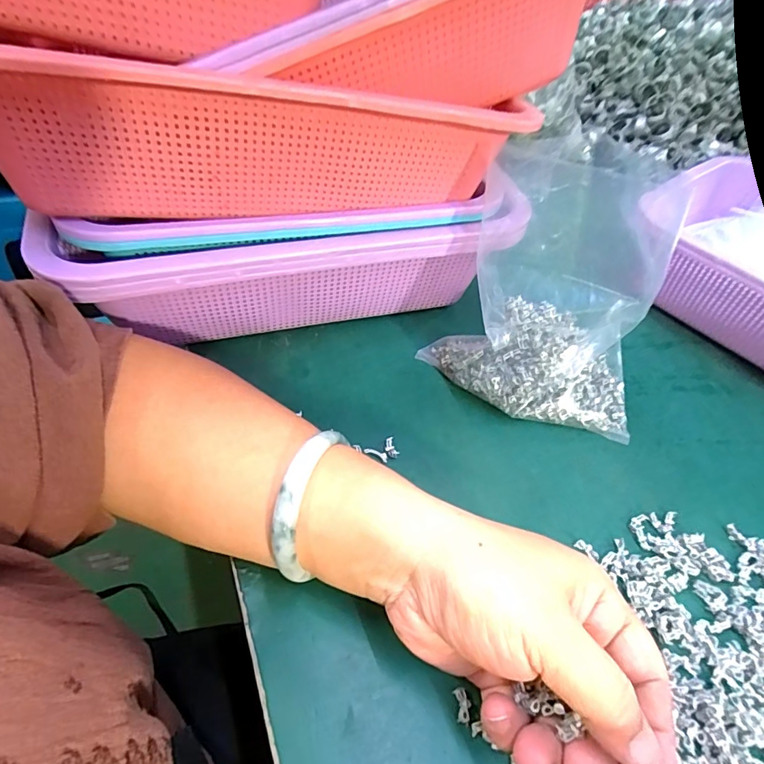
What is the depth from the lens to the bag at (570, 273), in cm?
31.8
